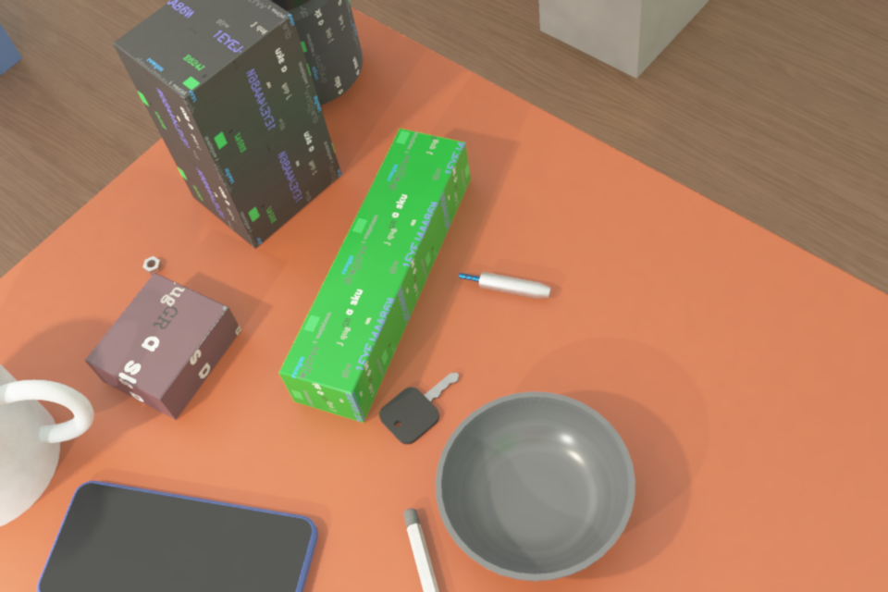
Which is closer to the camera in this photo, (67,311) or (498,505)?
(498,505)

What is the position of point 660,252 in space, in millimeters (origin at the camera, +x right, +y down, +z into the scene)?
(130, -26, 624)

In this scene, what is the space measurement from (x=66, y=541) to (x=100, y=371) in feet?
0.318

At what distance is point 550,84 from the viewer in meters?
1.826

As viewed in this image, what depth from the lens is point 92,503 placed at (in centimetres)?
57.1

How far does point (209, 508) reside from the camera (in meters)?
0.561

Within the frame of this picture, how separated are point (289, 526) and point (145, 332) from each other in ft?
0.475

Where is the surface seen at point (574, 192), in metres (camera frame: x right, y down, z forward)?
(0.082, -0.065, 0.654)

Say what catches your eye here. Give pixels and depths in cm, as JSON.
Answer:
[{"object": "box", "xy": [164, 345], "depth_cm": 59.5}, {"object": "mug", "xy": [33, 438], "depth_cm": 56.9}]

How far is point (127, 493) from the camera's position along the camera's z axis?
0.571m

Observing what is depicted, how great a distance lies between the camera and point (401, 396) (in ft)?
1.933

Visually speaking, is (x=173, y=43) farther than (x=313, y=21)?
No

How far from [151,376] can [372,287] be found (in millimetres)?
134

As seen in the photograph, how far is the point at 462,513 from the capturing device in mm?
538

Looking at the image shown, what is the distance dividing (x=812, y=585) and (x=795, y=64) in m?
1.448

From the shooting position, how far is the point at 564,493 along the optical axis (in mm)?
548

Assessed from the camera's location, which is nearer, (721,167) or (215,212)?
(215,212)

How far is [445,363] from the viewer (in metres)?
0.601
